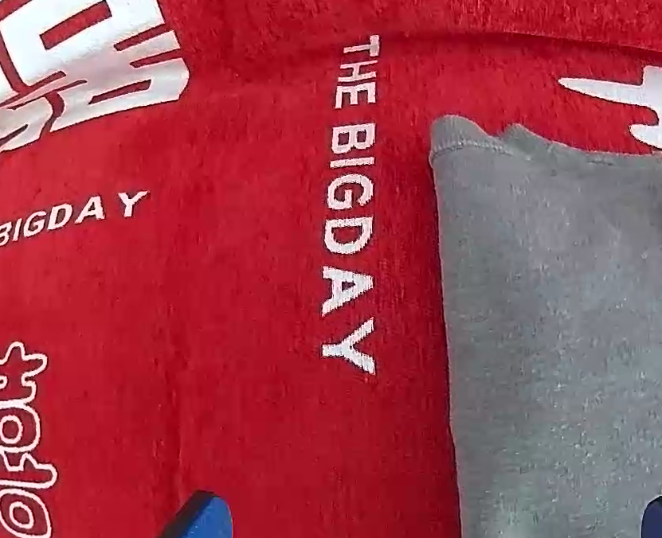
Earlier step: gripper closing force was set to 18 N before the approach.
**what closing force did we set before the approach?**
The closing force was set to 18 N.

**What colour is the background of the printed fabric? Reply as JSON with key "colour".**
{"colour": "red"}

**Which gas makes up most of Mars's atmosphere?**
Carbon dioxide

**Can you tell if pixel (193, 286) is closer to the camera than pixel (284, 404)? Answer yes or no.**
no

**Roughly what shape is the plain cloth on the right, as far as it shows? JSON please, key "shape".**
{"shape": "rectangular"}

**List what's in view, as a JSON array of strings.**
["red fabric with white lettering", "grey cloth", "blue gripper tips"]

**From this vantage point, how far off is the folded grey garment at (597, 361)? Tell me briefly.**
8.5 inches, roughly.

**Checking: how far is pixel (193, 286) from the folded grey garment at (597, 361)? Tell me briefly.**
Just about 11.4 inches.

